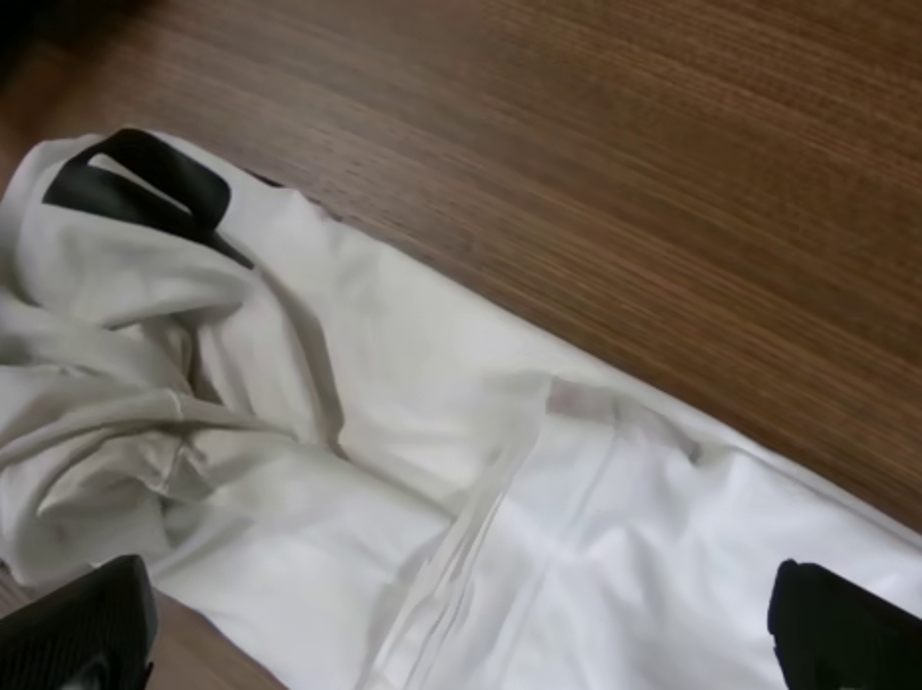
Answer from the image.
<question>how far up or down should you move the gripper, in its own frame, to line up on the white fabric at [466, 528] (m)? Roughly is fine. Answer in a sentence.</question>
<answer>Move 0.09 metres down.</answer>
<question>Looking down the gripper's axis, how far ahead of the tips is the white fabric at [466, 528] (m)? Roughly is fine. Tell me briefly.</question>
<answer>Still 0.12 metres.</answer>
